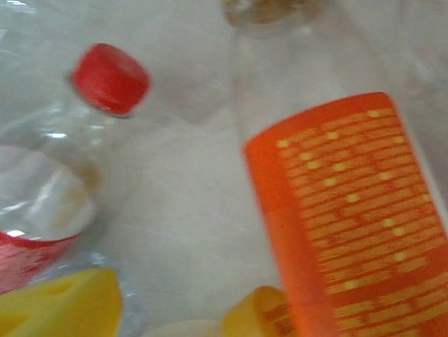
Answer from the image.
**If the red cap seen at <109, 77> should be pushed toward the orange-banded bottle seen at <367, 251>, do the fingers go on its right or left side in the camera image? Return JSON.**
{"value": "left"}

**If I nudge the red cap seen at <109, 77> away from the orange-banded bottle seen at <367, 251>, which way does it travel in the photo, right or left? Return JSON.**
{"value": "left"}

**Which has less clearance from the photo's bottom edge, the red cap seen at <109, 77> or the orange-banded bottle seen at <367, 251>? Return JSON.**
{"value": "the orange-banded bottle"}

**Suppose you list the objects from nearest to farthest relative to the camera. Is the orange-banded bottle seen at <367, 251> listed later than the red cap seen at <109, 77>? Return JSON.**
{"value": "no"}

